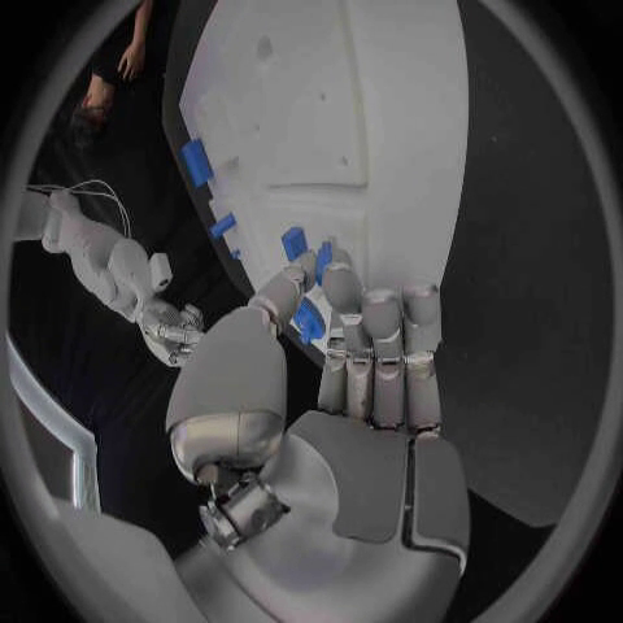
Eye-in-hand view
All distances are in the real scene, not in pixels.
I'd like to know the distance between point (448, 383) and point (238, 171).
That's roughly 30.2 cm.
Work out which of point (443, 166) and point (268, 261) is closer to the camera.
Going with point (443, 166).
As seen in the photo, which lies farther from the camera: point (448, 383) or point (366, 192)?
Point (448, 383), I'd say.
